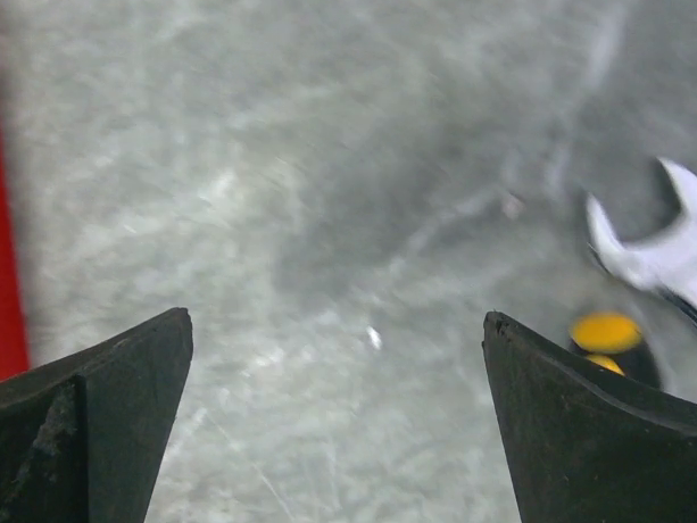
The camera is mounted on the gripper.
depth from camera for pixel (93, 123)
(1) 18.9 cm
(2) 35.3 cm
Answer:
1
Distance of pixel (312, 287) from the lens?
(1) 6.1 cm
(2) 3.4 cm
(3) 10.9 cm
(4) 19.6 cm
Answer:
4
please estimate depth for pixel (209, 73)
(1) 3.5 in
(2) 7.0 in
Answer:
2
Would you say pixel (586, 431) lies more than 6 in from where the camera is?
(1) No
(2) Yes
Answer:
1
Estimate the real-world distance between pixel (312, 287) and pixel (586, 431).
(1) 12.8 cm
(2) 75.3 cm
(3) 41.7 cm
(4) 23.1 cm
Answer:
1
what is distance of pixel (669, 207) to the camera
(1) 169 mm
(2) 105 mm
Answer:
1
